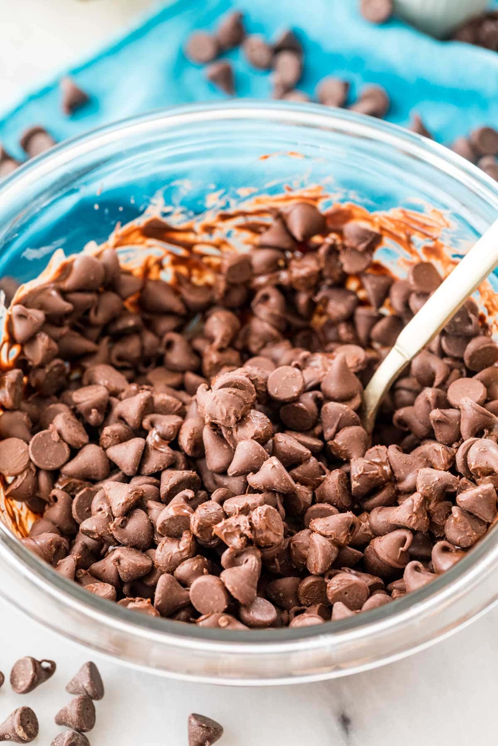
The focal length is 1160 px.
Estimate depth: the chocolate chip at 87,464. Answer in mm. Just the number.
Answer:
256
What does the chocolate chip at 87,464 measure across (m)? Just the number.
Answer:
0.011
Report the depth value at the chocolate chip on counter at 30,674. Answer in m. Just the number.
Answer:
0.250
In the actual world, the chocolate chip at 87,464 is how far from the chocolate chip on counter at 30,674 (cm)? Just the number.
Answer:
4.7
